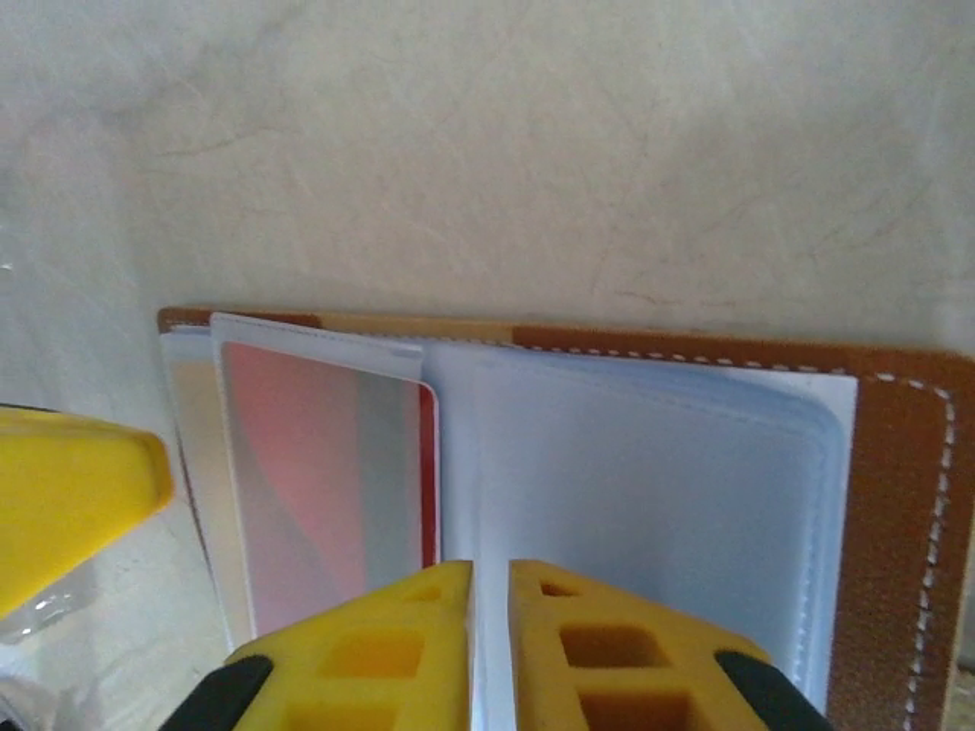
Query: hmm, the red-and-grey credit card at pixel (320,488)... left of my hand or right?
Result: Left.
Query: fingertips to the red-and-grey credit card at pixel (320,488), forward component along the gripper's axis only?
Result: About 38 mm.
